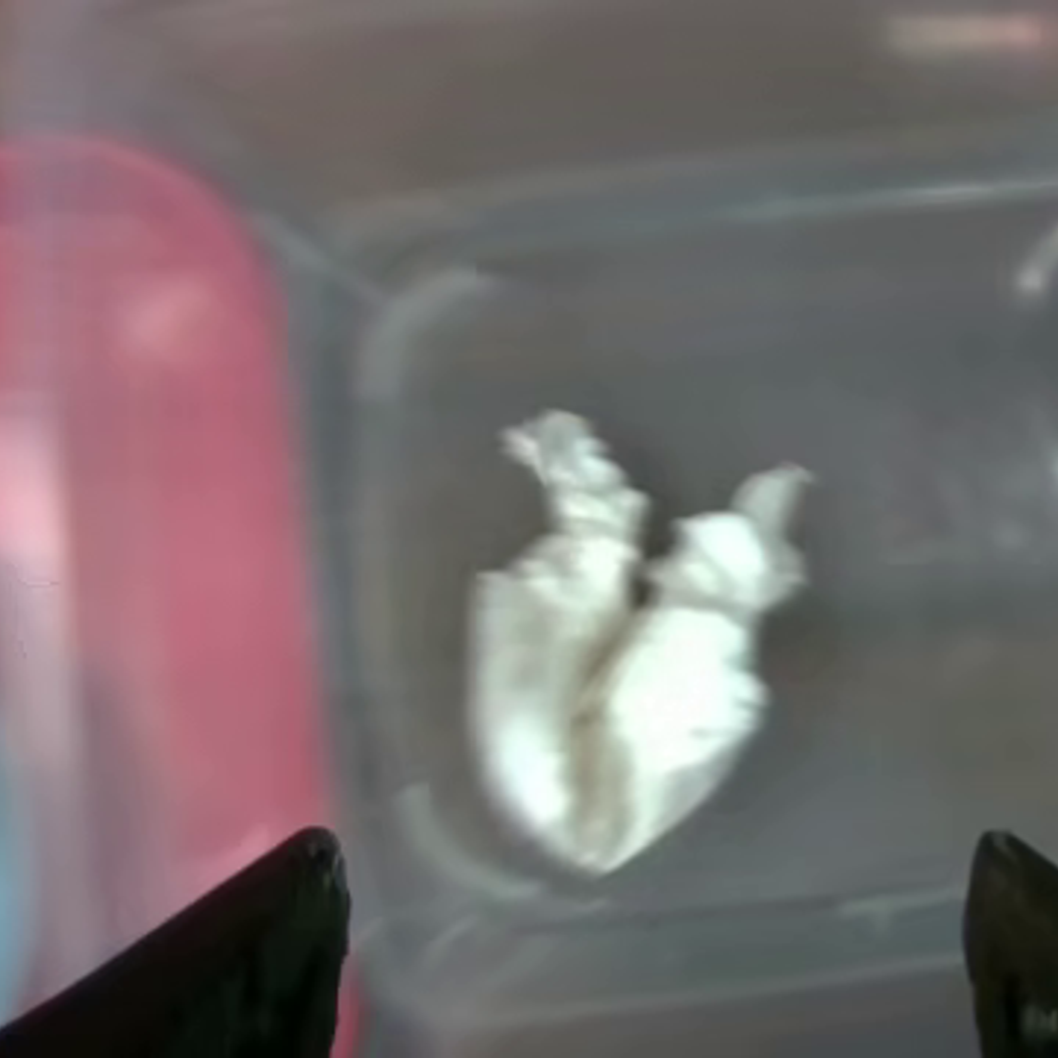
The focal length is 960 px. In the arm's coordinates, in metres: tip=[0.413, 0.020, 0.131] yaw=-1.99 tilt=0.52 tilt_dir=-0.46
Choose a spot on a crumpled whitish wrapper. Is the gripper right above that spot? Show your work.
Crumpled whitish wrapper: at (621, 692)
Going straight down, the gripper lands at: (644, 731)
Offset right in the image ~ -0.005 m
Offset up in the image ~ 0.009 m
Image right, in the arm's axes = (cos(yaw), sin(yaw)) = (cos(-1.99), sin(-1.99)) = (-0.407, -0.913)
Image up, in the arm's axes = (-sin(yaw), cos(yaw)) = (0.913, -0.407)
Move = offset right * image right + offset up * image up = -0.005 * (-0.407, -0.913) + 0.009 * (0.913, -0.407) = (0.010, 0.001) m
Target = tip + move = (0.413, 0.020) + (0.010, 0.001) = (0.423, 0.021) m
Distance to move = sqrt(0.010**2 + 0.001**2) = 0.010 m
Lined up (within 0.02 m)? 0.010 < 0.02, so yes
